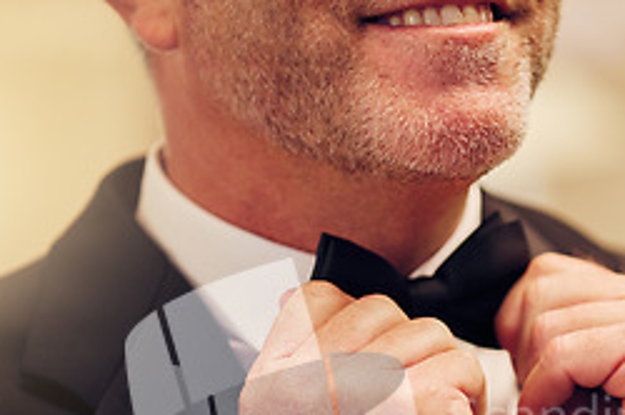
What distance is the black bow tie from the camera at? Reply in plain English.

Looks like 76.6 cm.

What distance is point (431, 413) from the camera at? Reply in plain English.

Looks like 68.9 cm.

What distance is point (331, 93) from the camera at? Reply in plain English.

Looks like 75.7 cm.

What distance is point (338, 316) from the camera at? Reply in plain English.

Looks like 70.6 cm.

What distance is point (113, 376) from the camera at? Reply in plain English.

Looks like 77.0 cm.

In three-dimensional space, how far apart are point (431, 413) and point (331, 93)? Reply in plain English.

Somewhere around 16.0 cm.

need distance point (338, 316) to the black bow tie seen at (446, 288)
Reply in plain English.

About 7.5 cm apart.

